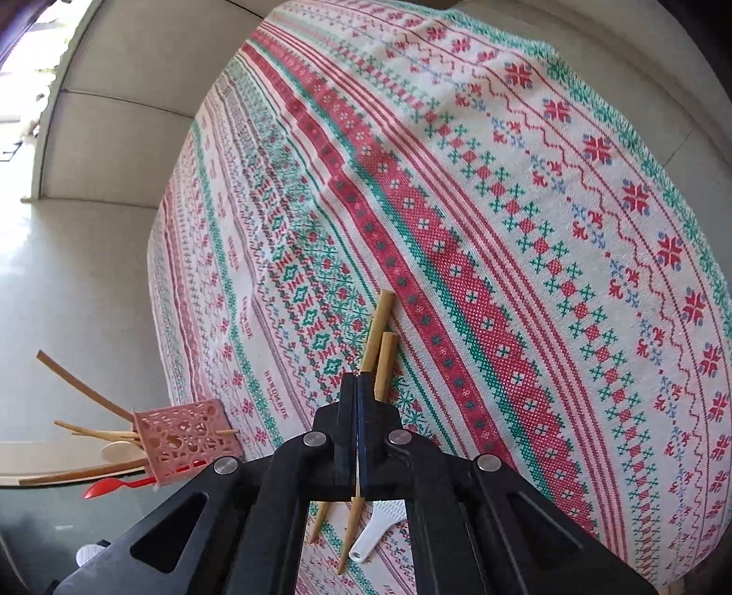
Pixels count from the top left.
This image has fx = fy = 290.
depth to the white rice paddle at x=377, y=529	153 mm
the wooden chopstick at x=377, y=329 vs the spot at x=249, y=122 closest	the wooden chopstick at x=377, y=329
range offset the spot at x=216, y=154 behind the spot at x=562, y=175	197 mm
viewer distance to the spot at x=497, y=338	122 mm
